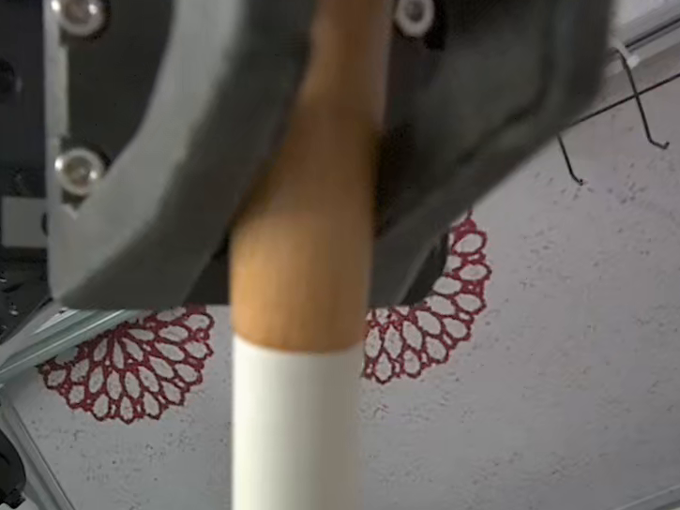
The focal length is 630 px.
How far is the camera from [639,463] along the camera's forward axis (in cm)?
66.6

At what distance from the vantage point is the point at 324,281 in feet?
0.21

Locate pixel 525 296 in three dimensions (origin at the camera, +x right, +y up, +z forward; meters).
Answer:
(0.177, -0.039, 0.628)

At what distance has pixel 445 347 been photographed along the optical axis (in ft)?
2.10

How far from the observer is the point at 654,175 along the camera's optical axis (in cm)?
60.1

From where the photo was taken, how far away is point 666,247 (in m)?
0.62

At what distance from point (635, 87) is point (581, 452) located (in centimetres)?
33.7

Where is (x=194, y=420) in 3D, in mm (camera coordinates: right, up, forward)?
(-158, -165, 657)

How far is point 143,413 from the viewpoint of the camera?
656mm

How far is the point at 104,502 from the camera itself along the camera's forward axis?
682mm

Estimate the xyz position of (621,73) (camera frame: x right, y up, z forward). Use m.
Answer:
(0.234, 0.142, 0.560)

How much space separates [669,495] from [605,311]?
0.18 m

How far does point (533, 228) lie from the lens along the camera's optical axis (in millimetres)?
612

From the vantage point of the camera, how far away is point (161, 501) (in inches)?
26.80

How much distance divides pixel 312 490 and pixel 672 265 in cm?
63.7
